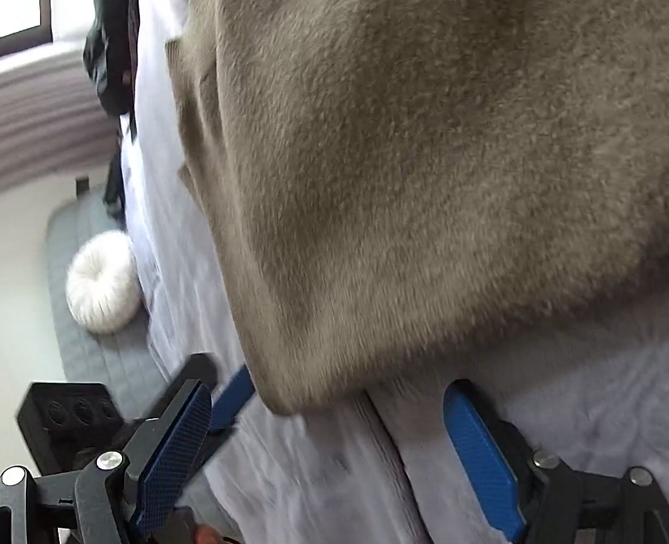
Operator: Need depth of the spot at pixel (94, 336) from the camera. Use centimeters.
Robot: Around 109.6 centimeters.
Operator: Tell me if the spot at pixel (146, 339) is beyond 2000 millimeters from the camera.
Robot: No.
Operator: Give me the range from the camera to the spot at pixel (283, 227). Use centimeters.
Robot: Around 13.6 centimeters.
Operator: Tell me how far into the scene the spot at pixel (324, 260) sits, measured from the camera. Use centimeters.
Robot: Around 12.9 centimeters.
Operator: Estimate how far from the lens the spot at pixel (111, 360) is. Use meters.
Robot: Around 1.075 meters.
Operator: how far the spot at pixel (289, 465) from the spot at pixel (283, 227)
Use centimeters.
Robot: Around 20.5 centimeters.
